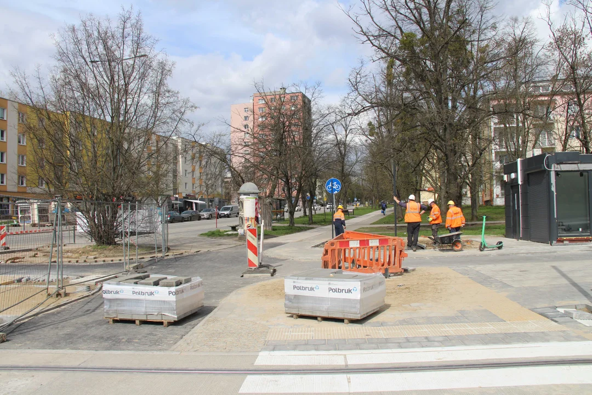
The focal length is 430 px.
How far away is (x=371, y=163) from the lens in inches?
1224

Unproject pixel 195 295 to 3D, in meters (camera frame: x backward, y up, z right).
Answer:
(-7.56, -1.72, -1.76)

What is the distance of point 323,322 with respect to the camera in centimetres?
701

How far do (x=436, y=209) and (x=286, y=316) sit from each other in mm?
9492

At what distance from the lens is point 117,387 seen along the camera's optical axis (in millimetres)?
4656

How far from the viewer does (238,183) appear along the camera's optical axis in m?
30.1

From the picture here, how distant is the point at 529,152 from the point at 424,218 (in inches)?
952

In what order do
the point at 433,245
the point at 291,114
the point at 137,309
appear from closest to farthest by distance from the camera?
the point at 137,309 < the point at 433,245 < the point at 291,114

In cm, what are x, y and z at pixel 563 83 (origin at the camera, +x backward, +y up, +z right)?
(-2656, 704, 1647)

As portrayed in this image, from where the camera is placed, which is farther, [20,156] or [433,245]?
[20,156]

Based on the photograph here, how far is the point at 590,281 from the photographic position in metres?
9.08

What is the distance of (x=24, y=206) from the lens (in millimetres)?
9797

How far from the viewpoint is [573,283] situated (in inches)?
353

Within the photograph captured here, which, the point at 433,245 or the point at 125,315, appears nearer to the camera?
the point at 125,315

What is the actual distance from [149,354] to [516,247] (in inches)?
539

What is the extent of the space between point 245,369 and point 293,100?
27123mm

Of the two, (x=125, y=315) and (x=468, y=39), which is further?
(x=468, y=39)

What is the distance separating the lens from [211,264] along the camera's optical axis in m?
14.7

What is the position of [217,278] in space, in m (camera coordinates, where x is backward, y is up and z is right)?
(-11.83, -2.23, -2.16)

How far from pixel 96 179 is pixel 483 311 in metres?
15.2

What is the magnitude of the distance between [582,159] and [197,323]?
1504cm

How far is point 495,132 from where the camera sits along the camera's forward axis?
3478 cm

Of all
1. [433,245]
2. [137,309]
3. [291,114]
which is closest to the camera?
[137,309]
